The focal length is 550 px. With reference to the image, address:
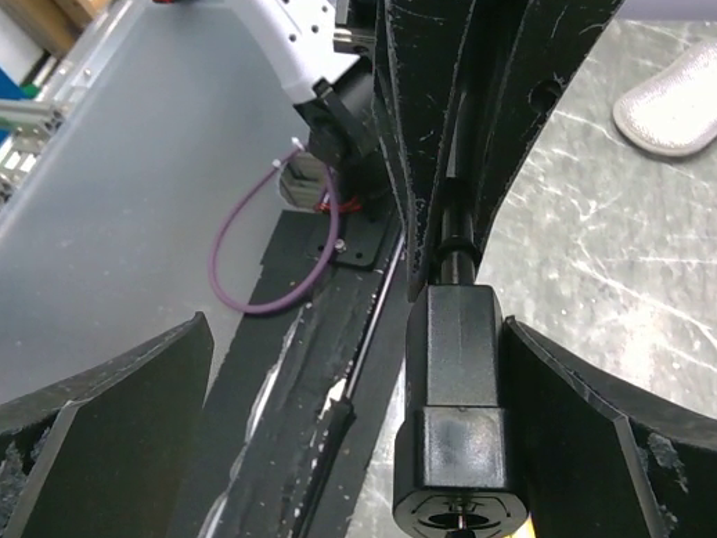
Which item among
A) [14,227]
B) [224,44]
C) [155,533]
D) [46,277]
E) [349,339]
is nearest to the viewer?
[155,533]

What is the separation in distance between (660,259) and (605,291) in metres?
0.054

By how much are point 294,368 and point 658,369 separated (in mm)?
292

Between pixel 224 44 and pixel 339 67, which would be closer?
pixel 339 67

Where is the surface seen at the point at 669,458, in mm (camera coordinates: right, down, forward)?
(37, 22, 63)

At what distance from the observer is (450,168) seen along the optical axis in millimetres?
155

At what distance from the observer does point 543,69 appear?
5.16 inches

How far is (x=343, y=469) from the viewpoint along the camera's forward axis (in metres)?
0.437

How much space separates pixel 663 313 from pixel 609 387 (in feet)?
1.263

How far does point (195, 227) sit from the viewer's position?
0.583 meters

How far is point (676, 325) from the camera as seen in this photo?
41.6 cm

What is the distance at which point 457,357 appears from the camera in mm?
115

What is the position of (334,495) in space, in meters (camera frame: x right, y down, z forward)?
(-0.019, 0.179, 0.430)

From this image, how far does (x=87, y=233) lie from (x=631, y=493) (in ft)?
2.137

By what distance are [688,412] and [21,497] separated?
97 mm

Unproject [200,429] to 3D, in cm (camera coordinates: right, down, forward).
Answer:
(-13.6, 13.8, 47.1)

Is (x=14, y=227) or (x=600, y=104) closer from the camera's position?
(x=600, y=104)

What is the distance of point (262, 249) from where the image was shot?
21.54 inches

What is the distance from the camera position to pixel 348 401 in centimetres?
45.9

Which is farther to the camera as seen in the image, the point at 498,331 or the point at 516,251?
the point at 516,251

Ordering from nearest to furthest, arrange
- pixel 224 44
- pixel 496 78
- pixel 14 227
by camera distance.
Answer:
1. pixel 496 78
2. pixel 14 227
3. pixel 224 44

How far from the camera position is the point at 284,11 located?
39.1 cm

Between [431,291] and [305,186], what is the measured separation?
1.498 ft
